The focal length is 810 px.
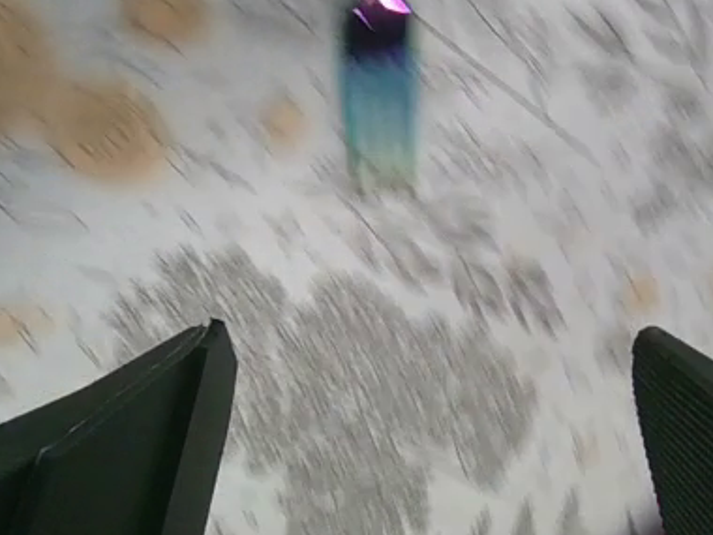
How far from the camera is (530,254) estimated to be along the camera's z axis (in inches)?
10.86

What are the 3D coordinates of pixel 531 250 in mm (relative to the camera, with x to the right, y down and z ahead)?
(61, -6, 276)

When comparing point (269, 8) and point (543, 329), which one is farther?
point (543, 329)

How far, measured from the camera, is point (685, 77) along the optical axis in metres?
0.262

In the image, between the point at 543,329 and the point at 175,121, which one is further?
the point at 543,329

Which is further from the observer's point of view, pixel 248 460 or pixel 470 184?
pixel 248 460

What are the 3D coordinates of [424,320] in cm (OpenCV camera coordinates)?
(2.4, 1.8, 27.8)

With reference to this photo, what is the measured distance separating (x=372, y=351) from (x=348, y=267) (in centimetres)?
3.3

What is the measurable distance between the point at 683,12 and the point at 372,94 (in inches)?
4.26

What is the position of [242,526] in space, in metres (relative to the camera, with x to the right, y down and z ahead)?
(-0.039, 0.091, 0.295)

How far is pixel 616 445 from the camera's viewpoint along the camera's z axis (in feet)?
1.027

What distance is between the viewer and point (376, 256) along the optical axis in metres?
0.266

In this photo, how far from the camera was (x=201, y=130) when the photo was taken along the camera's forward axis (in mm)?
243

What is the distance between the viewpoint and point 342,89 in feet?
0.802

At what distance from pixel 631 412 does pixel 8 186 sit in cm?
23.1

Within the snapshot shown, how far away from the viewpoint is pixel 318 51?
240 millimetres

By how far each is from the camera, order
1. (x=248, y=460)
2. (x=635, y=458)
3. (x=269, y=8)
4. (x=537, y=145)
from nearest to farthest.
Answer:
(x=269, y=8), (x=537, y=145), (x=248, y=460), (x=635, y=458)

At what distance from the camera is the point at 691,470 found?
4.37 inches

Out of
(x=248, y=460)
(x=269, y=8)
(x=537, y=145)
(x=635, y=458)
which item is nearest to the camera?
(x=269, y=8)

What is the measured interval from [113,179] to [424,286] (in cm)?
10.4

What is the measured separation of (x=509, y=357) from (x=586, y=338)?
3.0 centimetres

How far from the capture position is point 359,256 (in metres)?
0.265

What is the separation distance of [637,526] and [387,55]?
22.1 centimetres
